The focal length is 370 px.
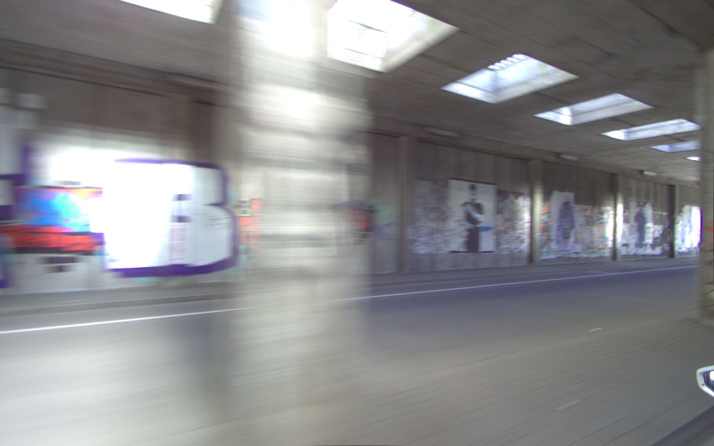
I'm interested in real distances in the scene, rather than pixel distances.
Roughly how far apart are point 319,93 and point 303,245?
2.47ft

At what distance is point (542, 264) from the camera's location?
15376mm

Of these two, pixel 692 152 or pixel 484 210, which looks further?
pixel 484 210

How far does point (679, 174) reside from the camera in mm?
23500

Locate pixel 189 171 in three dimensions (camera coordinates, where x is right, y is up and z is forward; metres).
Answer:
(-4.31, 1.31, 9.25)

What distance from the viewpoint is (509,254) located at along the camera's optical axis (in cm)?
1568

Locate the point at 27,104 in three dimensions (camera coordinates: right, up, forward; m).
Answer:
(-6.96, 2.43, 7.67)

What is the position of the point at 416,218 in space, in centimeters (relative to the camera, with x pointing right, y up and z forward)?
(202, 25, 1295)

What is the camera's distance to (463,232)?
14260 millimetres

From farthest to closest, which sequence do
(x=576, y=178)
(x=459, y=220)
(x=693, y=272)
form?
(x=576, y=178)
(x=459, y=220)
(x=693, y=272)

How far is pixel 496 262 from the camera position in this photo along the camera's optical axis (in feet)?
49.9

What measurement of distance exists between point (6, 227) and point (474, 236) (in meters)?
13.8

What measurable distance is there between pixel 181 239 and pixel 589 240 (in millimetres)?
18979

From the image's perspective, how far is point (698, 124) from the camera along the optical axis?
19.3 ft

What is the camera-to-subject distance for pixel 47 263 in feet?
25.8

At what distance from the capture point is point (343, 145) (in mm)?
1964

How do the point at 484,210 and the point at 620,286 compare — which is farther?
the point at 484,210

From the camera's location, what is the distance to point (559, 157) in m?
17.0

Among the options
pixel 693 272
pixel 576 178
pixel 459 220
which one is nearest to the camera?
pixel 693 272

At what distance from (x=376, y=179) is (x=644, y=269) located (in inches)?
450

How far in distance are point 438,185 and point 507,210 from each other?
13.1ft

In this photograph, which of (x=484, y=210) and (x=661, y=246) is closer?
(x=484, y=210)

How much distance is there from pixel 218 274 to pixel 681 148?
1902 cm
